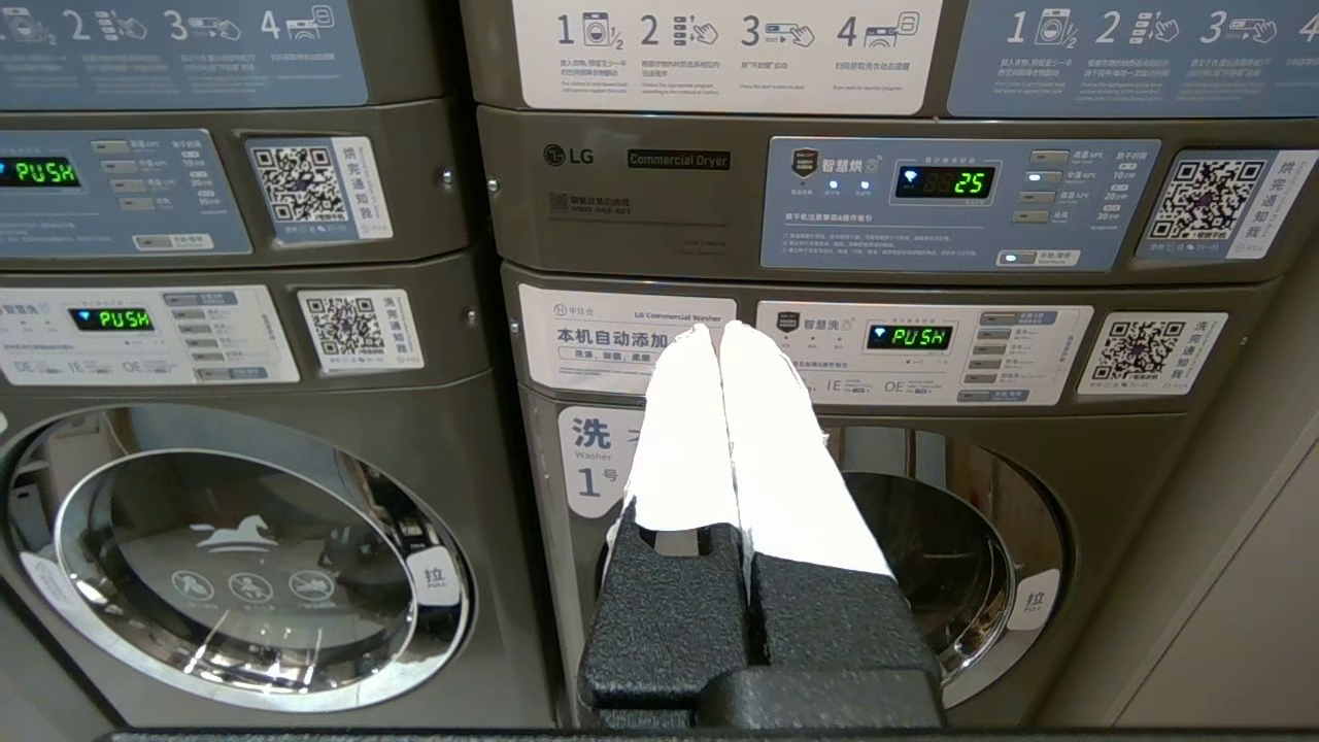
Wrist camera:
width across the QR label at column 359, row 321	9.5 cm.
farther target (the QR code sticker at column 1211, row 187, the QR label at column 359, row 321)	The QR label.
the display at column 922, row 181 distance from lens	50.2 cm.
